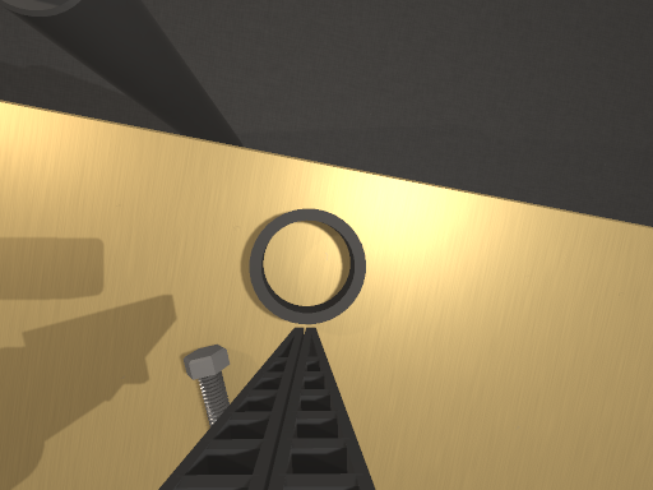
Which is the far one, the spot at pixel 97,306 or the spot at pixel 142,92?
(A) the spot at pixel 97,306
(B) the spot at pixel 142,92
B
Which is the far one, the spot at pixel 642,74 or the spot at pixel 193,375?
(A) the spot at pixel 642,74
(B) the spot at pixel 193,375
A
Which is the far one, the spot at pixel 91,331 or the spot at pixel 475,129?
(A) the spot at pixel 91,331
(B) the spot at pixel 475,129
B
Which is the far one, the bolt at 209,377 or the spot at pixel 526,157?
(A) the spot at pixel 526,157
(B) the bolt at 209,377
A
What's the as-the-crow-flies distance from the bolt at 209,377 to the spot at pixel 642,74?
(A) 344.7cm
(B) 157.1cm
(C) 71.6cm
B
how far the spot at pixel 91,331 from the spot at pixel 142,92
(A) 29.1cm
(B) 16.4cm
A
